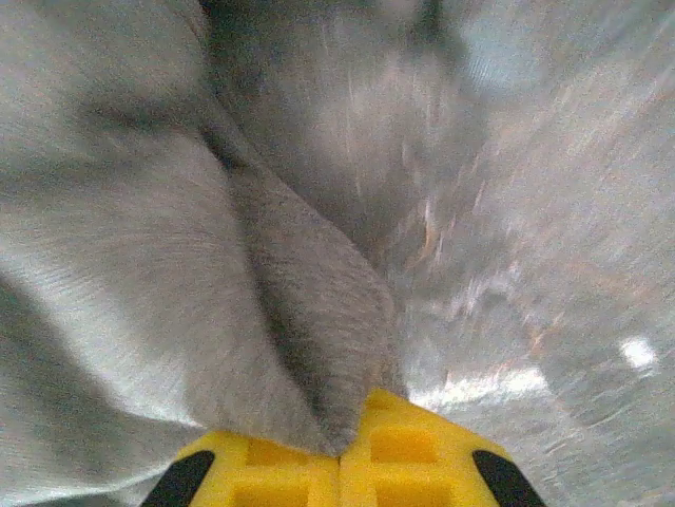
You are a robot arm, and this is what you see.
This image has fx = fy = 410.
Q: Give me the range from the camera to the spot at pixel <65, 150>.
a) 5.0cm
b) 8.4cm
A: b) 8.4cm
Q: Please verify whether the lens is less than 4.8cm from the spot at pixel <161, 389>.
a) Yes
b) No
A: b) No
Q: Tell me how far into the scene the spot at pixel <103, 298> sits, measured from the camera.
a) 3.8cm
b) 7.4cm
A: b) 7.4cm
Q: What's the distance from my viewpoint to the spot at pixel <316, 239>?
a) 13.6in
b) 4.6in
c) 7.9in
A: b) 4.6in
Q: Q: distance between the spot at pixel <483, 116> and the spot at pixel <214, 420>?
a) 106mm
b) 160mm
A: a) 106mm
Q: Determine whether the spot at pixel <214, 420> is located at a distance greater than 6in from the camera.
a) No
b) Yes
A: a) No
